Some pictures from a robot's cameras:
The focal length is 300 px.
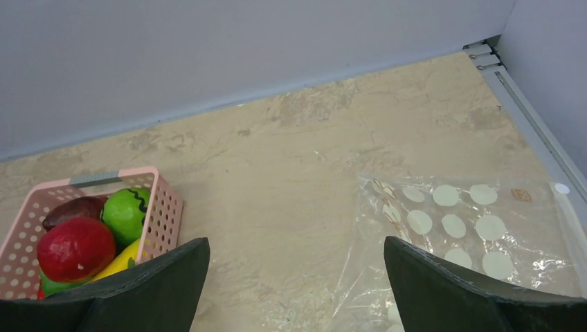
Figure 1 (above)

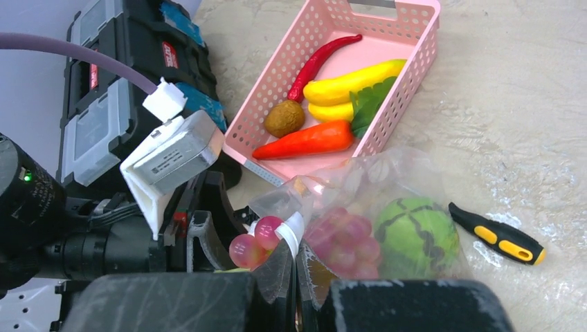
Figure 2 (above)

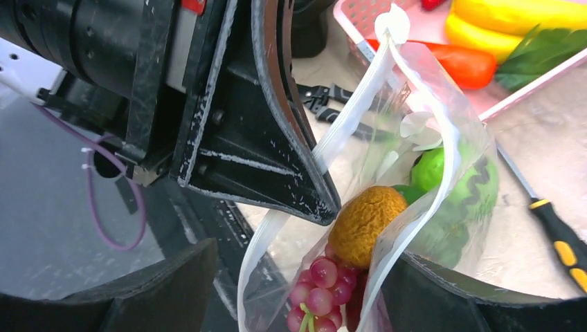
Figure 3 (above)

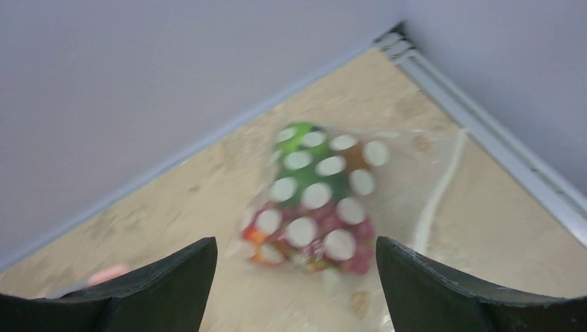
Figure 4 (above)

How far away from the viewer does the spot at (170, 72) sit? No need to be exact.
It's 0.44 metres away.
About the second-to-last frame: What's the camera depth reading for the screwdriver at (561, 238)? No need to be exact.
It's 0.29 metres away.
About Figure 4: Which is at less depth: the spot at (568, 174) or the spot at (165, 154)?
The spot at (568, 174) is closest.
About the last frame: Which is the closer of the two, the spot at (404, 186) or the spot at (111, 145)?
Pretty sure it's the spot at (404, 186).
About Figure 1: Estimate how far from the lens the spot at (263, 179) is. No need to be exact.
It's roughly 0.46 metres from the lens.
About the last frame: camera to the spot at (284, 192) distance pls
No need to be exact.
Roughly 0.33 metres.
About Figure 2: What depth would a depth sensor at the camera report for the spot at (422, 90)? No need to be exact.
Its depth is about 0.42 metres.
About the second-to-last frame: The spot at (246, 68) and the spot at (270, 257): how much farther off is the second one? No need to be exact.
0.26 metres more distance.
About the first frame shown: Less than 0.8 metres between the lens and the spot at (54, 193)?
yes
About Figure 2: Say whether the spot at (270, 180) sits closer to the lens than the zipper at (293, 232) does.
no
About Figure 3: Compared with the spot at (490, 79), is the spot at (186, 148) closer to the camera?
yes
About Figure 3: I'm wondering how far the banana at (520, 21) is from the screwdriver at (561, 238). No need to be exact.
The distance is about 0.23 metres.
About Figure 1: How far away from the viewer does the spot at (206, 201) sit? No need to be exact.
That's 0.46 metres.
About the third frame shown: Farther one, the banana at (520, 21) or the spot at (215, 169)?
It's the banana at (520, 21).
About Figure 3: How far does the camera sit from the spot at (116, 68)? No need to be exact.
0.12 metres, roughly.
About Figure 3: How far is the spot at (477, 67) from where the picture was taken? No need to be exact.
Its depth is about 0.33 metres.
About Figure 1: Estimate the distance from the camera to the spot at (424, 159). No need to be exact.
0.43 metres, roughly.
